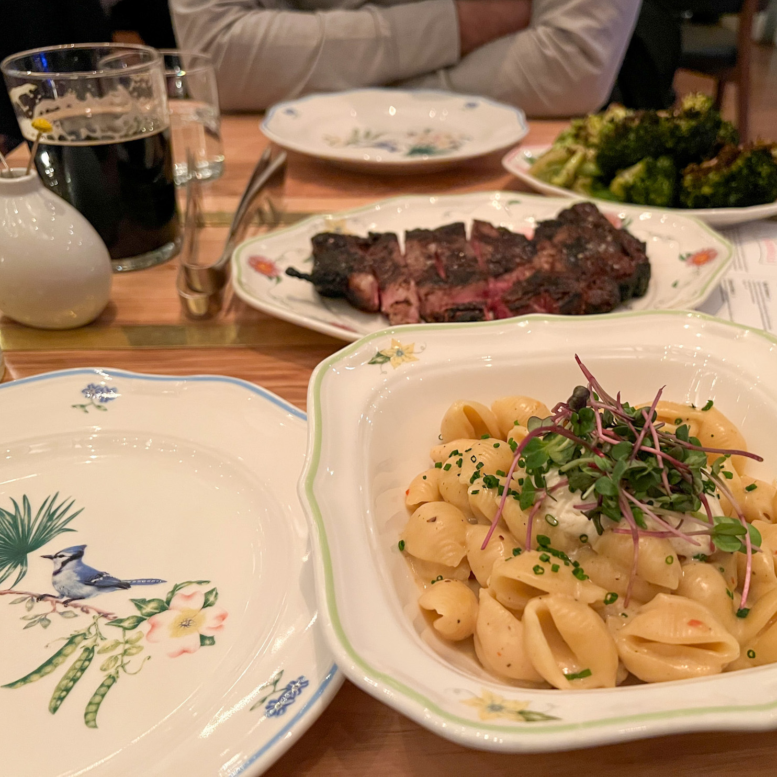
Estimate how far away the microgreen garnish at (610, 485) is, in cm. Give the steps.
Edges: (511, 460), (760, 536)
True size ≈ 10.3 cm
Size in pixels = √((760 - 511)² + (536 - 460)²) = 260 px
Focal length ≈ 800 px
Depth = focal length · true size / size in pixels = 800 · 10.3 / 260 = 31.7 cm
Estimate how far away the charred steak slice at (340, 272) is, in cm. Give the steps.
Edges: (355, 235), (356, 307)
True size ≈ 4.4 cm
Size in pixels = √((356 - 355)² + (307 - 235)²) = 72 px
Depth = focal length · true size / size in pixels = 800 · 4.4 / 72 = 48.9 cm
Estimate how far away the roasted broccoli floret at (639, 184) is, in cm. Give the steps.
Edges: (610, 181), (677, 181)
True size ≈ 5.3 cm
Size in pixels = 677 - 610 = 67 px
Depth = focal length · true size / size in pixels = 800 · 5.3 / 67 = 63.3 cm
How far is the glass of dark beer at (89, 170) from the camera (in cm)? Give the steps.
Edges: (114, 43), (114, 268)
True size ≈ 14.6 cm
Size in pixels = 268 - 43 = 225 px
Depth = focal length · true size / size in pixels = 800 · 14.6 / 225 = 51.9 cm
